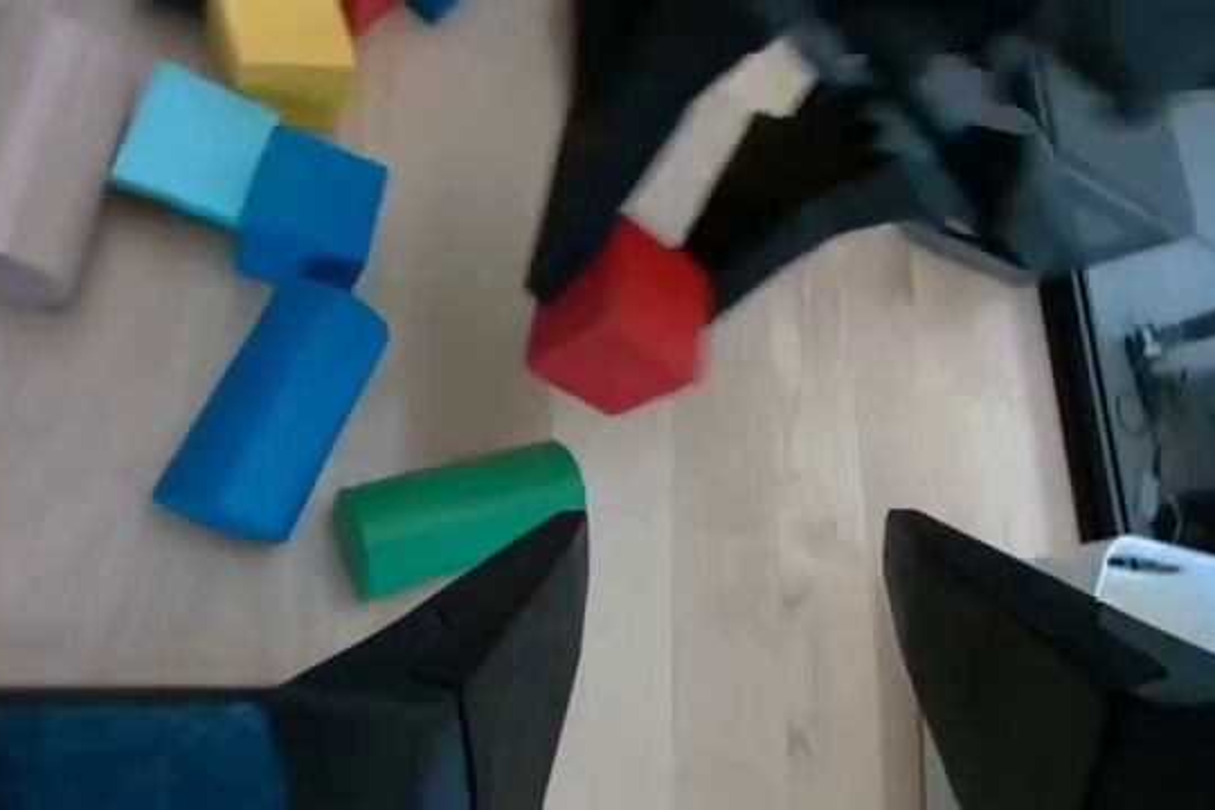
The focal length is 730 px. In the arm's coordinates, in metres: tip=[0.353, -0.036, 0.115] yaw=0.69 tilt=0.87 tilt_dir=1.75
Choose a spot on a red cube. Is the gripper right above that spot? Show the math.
Red cube: pixel (615, 340)
Spot straight below the gripper: (484, 605)
Gap right in the picture ≈ -0.004 m
Gap up in the picture ≈ 0.046 m
Picture right, in the arm's axes = (cos(yaw), sin(yaw)) = (cos(0.69), sin(0.69)) = (0.771, 0.637)
Picture up, in the arm's axes = (-sin(yaw), cos(yaw)) = (-0.637, 0.771)
Move = gap right × picture right + gap up × picture up = -0.004 × (0.771, 0.637) + 0.046 × (-0.637, 0.771) = (-0.032, 0.033) m
Goal = tip + move = (0.353, -0.036) + (-0.032, 0.033) = (0.321, -0.003) m
Distance to move = √((-0.032)² + 0.033²) = 0.046 m
Lined up (within 0.02 m)? 0.046 ≥ 0.02, so no
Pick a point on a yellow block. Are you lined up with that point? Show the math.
Yellow block: pixel (280, 37)
Spot straight below the gripper: (484, 605)
Gap right in the picture ≈ -0.080 m
Gap up in the picture ≈ 0.137 m
Picture right, in the arm's axes = (cos(yaw), sin(yaw)) = (cos(0.69), sin(0.69)) = (0.771, 0.637)
Picture up, in the arm's axes = (-sin(yaw), cos(yaw)) = (-0.637, 0.771)
Move = gap right × picture right + gap up × picture up = -0.080 × (0.771, 0.637) + 0.137 × (-0.637, 0.771) = (-0.149, 0.055) m
Goal = tip + move = (0.353, -0.036) + (-0.149, 0.055) = (0.204, 0.019) m
Distance to move = √((-0.149)² + 0.055²) = 0.159 m
Lined up (within 0.02 m)? 0.159 ≥ 0.02, so no
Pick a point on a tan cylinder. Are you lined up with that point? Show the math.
Tan cylinder: pixel (34, 111)
Spot straight below the gripper: (484, 605)
Gap right in the picture ≈ -0.121 m
Gap up in the picture ≈ 0.095 m
Picture right, in the arm's axes = (cos(yaw), sin(yaw)) = (cos(0.69), sin(0.69)) = (0.771, 0.637)
Picture up, in the arm's axes = (-sin(yaw), cos(yaw)) = (-0.637, 0.771)
Move = gap right × picture right + gap up × picture up = -0.121 × (0.771, 0.637) + 0.095 × (-0.637, 0.771) = (-0.154, -0.004) m
Goal = tip + move = (0.353, -0.036) + (-0.154, -0.004) = (0.199, -0.040) m
Distance to move = √((-0.154)² + (-0.004)²) = 0.154 m
Lined up (within 0.02 m)? 0.154 ≥ 0.02, so no
